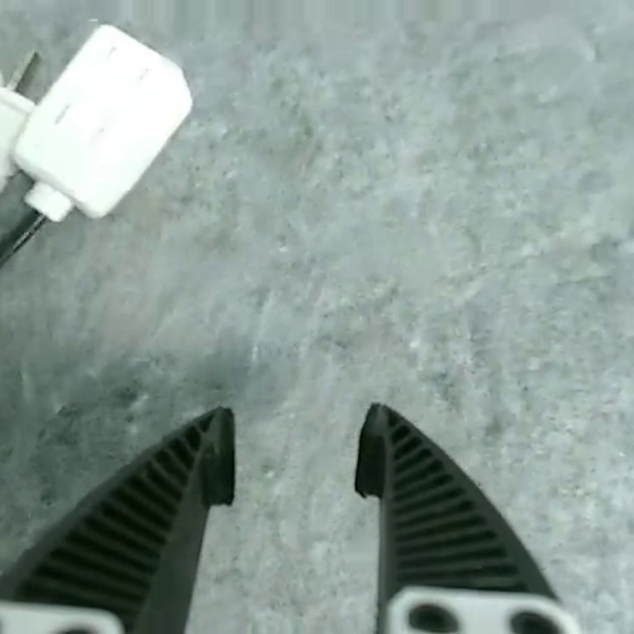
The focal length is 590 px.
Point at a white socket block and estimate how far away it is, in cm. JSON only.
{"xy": [103, 119], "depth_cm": 16.5}
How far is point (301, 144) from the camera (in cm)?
18.2
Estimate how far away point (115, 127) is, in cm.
16.5
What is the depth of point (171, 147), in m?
0.185
